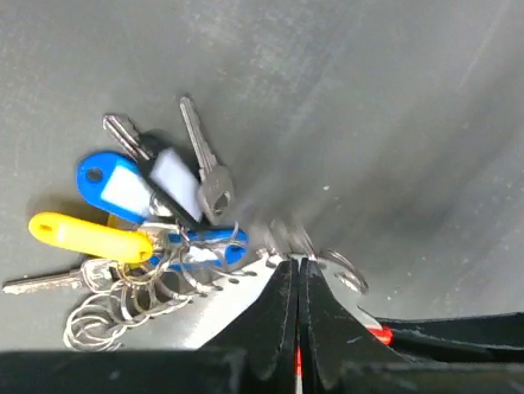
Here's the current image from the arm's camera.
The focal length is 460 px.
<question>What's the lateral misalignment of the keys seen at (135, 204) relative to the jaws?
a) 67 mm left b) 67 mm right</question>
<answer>a) 67 mm left</answer>
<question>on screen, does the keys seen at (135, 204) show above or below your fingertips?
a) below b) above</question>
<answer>b) above</answer>
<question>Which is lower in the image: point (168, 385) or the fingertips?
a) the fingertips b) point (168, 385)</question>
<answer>b) point (168, 385)</answer>
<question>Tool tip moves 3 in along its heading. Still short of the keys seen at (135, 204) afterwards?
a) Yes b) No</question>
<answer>b) No</answer>
